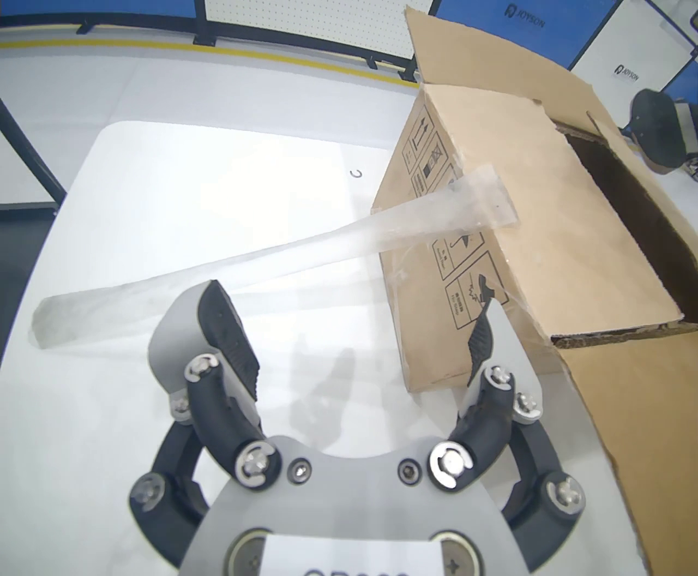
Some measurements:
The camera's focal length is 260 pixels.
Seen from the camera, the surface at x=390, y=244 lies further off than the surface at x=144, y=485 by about 3.9in.
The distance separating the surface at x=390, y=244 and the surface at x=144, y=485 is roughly 5.8in.
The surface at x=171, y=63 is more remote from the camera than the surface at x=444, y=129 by 49.4in.
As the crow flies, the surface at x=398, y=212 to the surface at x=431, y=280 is 2.8in.
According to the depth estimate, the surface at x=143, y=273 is 9.8in from the camera.
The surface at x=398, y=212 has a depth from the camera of 6.3in.
